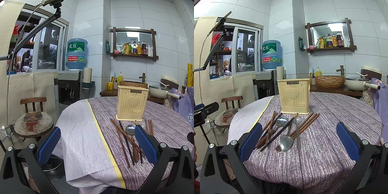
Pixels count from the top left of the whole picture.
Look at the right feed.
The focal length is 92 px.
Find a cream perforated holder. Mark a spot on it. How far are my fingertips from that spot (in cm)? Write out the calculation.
Where the fingertips would meet: at (299, 122), depth ≈ 12.9 cm
Cream perforated holder: at (294, 95), depth ≈ 39.8 cm
Forward = object depth - fingertip depth = 39.8 - 12.9 = 26.9 cm
Right of the fingertips ≈ -1.8 cm
Down from the fingertips ≈ -4.0 cm
Total distance = √(forward² + right² + down²) = √(26.9² + (-1.8)² + (-4.0)²) = 27.3 cm
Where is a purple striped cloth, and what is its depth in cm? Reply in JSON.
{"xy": [336, 113], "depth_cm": 39.1}
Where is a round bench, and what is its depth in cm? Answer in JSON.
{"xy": [328, 156], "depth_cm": 17.0}
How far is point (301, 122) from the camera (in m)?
0.345
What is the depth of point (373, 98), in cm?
66.3
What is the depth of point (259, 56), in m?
1.199
